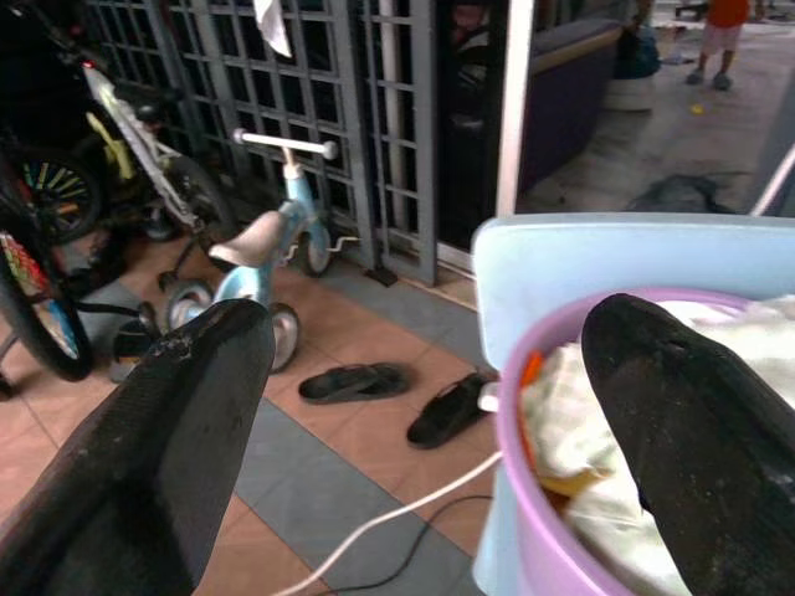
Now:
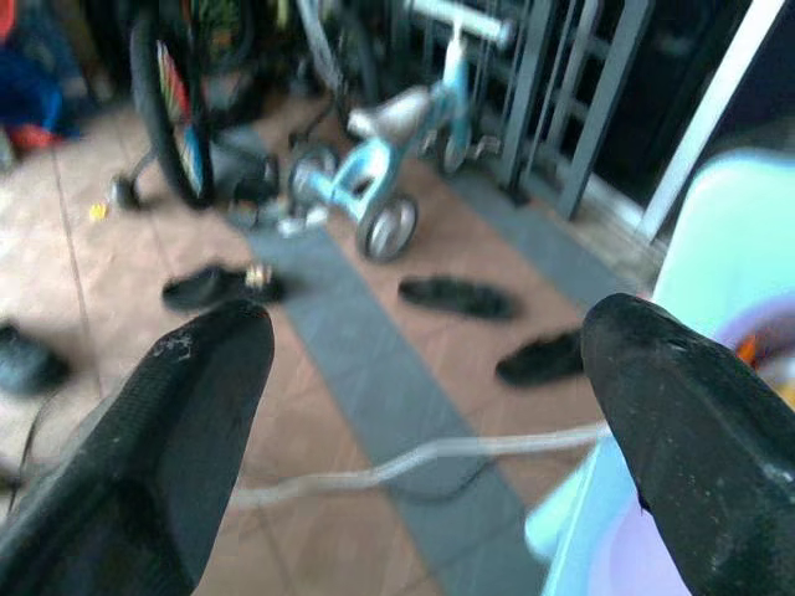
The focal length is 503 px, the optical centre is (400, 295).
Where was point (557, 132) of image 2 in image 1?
[400, 215]
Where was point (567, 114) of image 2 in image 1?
[404, 199]
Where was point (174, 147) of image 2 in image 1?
[38, 322]
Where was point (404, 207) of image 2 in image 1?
[284, 316]
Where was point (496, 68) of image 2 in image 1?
[332, 174]
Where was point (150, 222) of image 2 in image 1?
[25, 404]
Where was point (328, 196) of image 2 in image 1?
hidden
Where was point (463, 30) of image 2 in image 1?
[294, 150]
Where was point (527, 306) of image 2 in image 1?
[420, 370]
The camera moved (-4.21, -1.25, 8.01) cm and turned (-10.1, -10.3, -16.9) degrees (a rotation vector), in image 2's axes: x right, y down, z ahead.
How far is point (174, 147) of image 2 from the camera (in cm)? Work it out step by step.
In image 1: (38, 322)
Lens distortion: small
Corrected for the turn = (38, 322) rotated by (10.1, 10.3, 16.9) degrees = (173, 150)
Parallax in y = 150 - 147 = 3 px, too small to triangulate
Depth by eye ≈ 100.4 cm
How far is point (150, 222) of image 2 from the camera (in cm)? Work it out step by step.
In image 1: (25, 404)
Lens distortion: small
Corrected for the turn = (25, 404) rotated by (10.1, 10.3, 16.9) degrees = (149, 220)
Parallax in y = 220 - 222 = -2 px, too small to triangulate
Depth by eye ≈ 122.0 cm
